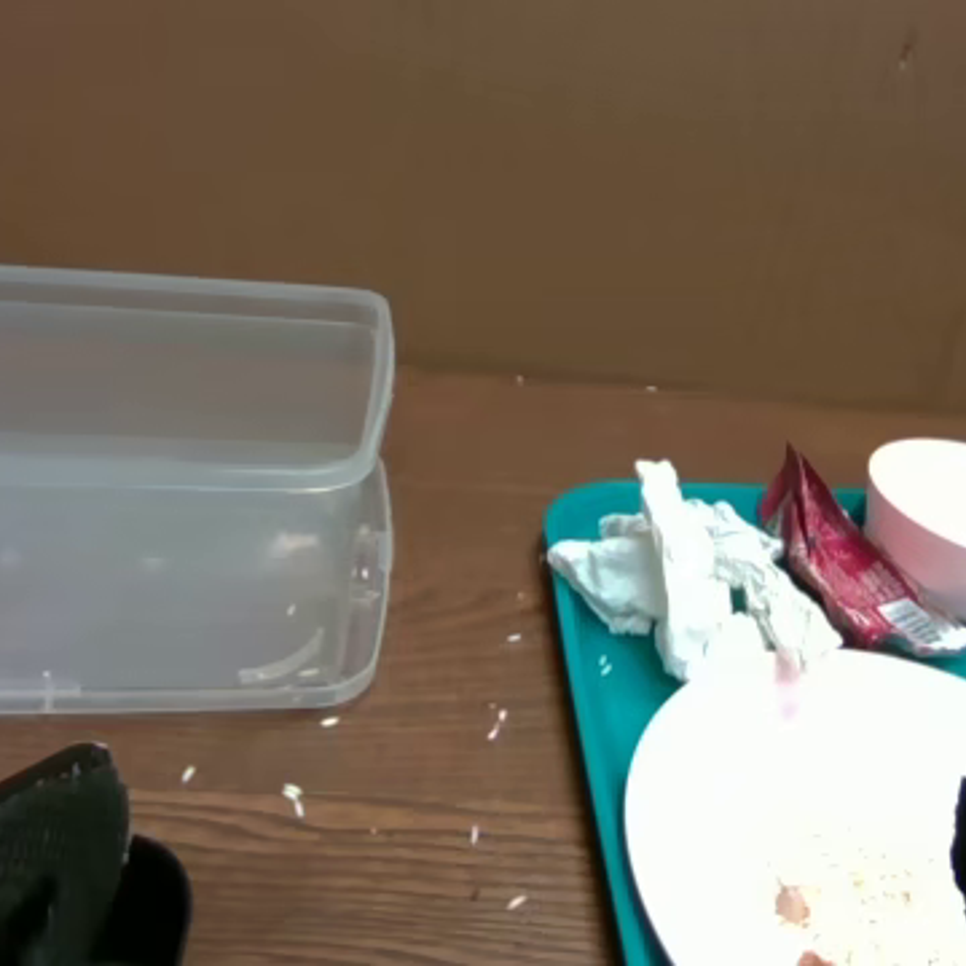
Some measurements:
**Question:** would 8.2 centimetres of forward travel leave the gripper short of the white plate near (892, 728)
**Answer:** yes

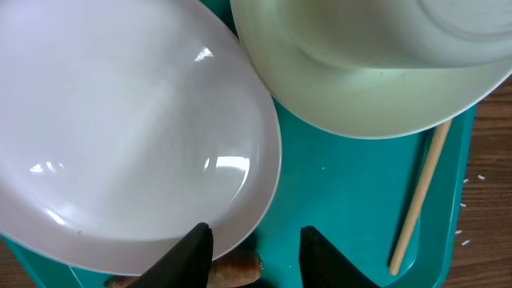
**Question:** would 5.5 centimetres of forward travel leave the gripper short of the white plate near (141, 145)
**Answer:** yes

